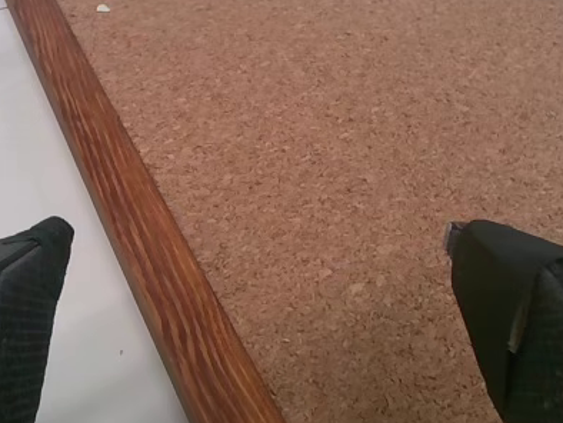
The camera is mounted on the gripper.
The distance between the camera and point x=335, y=62 comes out to 220 mm.
By my estimate, point x=242, y=52 is 218 mm from the camera.
Seen from the camera, point x=499, y=190 lies at a depth of 187 mm.
In camera coordinates, point x=266, y=417 has a depth of 134 mm.
